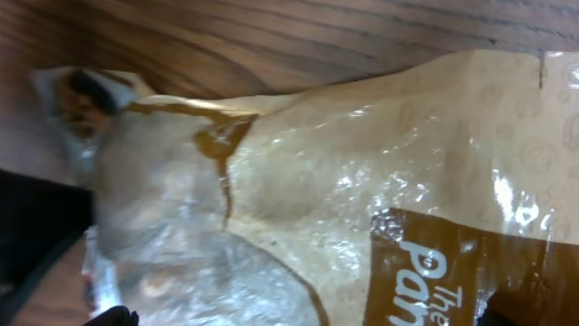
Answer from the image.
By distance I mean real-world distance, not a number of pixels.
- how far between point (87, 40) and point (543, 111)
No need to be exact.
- 20 centimetres.
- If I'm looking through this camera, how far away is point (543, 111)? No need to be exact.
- 13 centimetres.
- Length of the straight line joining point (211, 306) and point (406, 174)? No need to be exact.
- 10 centimetres.
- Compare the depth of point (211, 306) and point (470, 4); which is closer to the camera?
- Point (470, 4).
